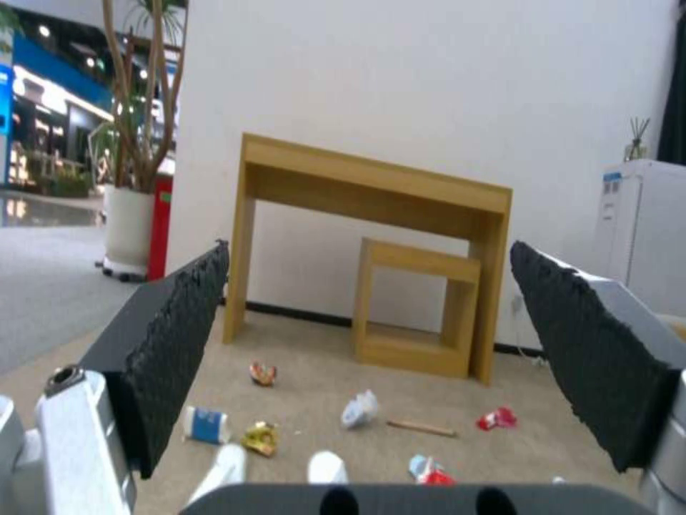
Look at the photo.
pixel [544, 82] z distance from camera: 8 feet
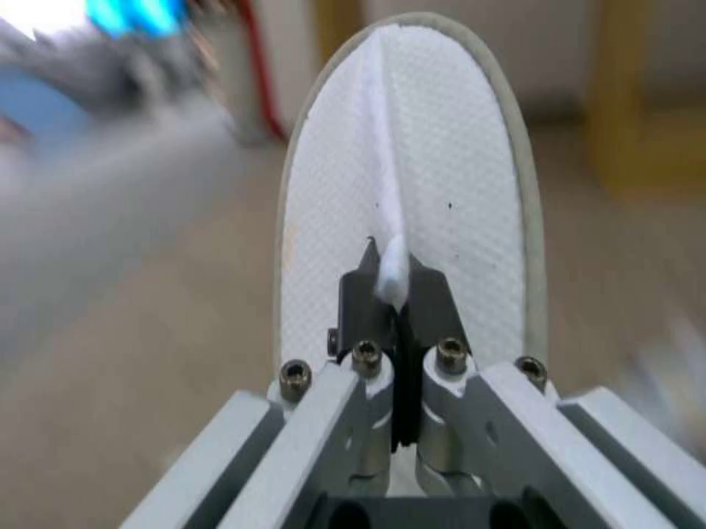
pixel [257, 279] z distance from camera: 3 feet
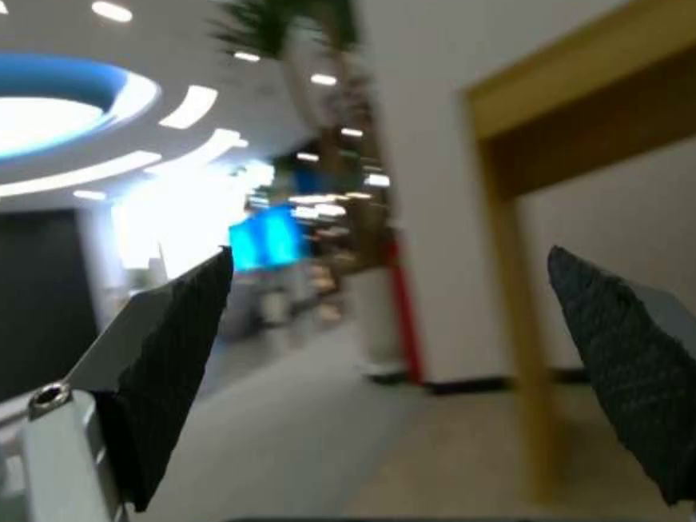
pixel [618, 198] z distance from camera: 4 feet
